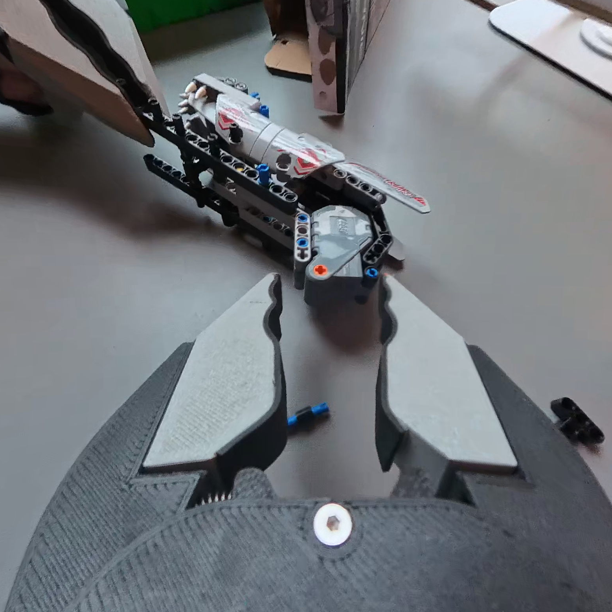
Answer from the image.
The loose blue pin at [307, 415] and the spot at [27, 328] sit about 16.4 cm from each other.
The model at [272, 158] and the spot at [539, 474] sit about 16.3 cm from each other.
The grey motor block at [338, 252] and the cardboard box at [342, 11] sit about 17.5 cm from each other.
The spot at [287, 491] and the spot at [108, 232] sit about 19.2 cm from each other.
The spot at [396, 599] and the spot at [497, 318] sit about 16.8 cm from each other.
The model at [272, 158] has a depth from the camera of 16.4 cm.
